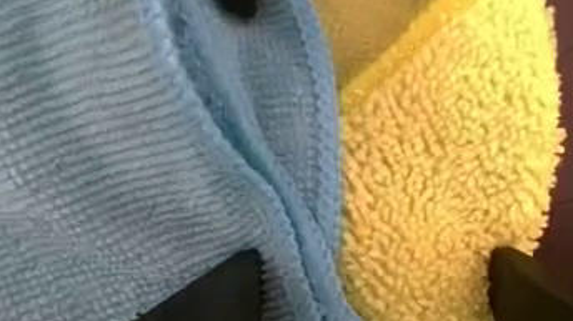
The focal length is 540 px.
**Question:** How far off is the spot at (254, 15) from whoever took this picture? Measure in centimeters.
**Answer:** 11.0 cm

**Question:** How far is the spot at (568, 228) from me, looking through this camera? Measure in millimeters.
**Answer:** 113 mm

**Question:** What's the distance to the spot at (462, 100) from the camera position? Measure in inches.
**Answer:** 4.1 in

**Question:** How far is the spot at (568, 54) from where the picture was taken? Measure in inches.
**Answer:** 4.5 in

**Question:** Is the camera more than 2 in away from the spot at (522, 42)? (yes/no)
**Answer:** yes

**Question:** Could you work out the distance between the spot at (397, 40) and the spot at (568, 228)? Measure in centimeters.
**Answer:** 5.6 cm

